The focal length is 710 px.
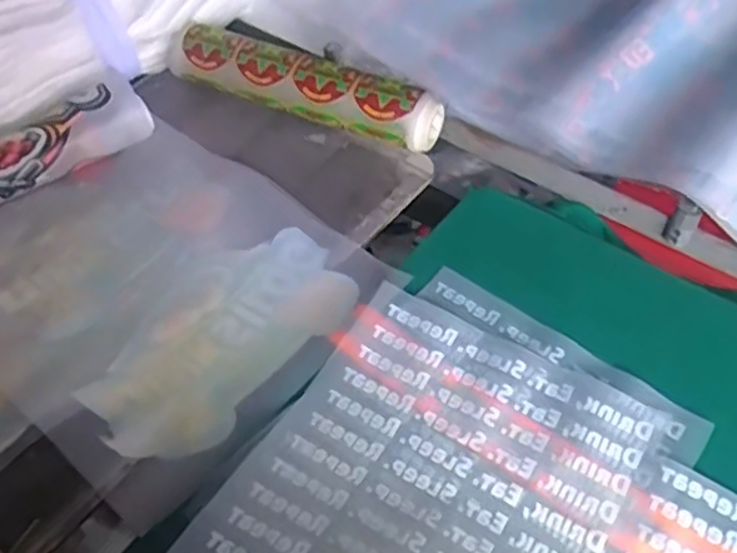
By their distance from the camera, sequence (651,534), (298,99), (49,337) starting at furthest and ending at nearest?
(298,99), (49,337), (651,534)

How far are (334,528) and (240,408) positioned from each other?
146 mm

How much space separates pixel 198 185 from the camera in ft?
2.524

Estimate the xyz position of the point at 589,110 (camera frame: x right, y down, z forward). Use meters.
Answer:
(0.239, -0.179, 0.765)

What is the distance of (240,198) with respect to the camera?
761 mm

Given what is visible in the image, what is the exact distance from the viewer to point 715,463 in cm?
66.3

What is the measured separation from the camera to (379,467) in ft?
1.886

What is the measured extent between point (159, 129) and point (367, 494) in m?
0.508

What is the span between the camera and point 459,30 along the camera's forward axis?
0.851 metres

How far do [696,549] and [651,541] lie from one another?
0.032 meters

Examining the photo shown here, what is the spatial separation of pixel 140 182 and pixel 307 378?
0.323 m

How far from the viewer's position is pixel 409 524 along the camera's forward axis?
1.754ft

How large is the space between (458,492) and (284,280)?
27.0cm

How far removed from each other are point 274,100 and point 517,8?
0.333m

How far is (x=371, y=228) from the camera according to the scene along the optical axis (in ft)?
2.452

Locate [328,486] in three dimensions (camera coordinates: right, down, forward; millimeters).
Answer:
(-32, 166, 562)

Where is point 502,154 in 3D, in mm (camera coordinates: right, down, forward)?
(152, -138, 804)

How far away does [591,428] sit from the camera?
0.588 m

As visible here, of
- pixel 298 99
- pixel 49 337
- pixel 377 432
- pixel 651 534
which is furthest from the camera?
pixel 298 99

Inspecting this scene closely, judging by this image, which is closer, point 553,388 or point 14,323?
point 553,388

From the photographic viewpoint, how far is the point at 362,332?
65.2cm

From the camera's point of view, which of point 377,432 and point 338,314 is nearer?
point 377,432
